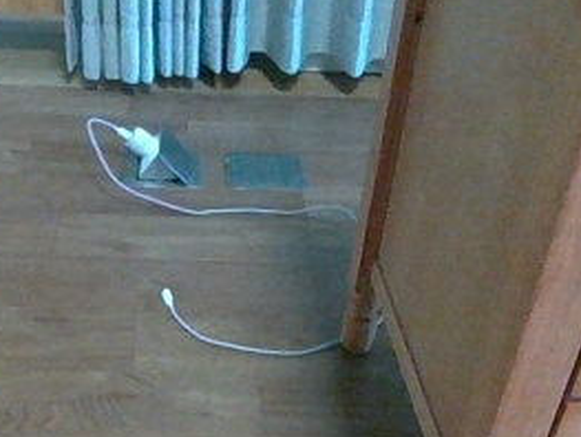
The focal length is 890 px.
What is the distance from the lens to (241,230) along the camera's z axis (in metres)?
1.174

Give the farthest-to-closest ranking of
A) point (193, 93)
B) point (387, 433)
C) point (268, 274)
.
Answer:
1. point (193, 93)
2. point (268, 274)
3. point (387, 433)

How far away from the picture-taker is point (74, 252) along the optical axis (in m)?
1.087

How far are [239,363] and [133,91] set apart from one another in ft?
2.409

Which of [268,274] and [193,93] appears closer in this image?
[268,274]

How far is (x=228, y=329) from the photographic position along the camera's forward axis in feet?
3.263

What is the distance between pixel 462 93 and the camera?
64.6 centimetres

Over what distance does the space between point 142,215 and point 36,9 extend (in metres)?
0.584

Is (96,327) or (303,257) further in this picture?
(303,257)

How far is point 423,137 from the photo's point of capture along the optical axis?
0.750 meters

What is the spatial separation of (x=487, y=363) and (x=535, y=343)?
4.8 cm

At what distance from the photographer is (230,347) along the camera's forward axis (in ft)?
3.178

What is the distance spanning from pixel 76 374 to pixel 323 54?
0.908m

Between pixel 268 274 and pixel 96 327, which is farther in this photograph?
pixel 268 274

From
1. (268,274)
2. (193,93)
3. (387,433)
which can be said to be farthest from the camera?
(193,93)

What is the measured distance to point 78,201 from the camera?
3.921 ft

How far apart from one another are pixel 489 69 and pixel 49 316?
0.593 meters

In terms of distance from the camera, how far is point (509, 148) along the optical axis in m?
0.543

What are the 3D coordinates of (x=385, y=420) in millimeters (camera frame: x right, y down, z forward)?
(95, 205, 898)

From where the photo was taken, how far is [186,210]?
47.37 inches

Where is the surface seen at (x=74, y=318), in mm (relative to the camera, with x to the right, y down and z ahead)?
(-246, 114, 977)

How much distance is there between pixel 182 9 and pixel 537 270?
111.0cm

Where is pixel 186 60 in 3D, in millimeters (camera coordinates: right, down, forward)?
(-181, -271, 1532)
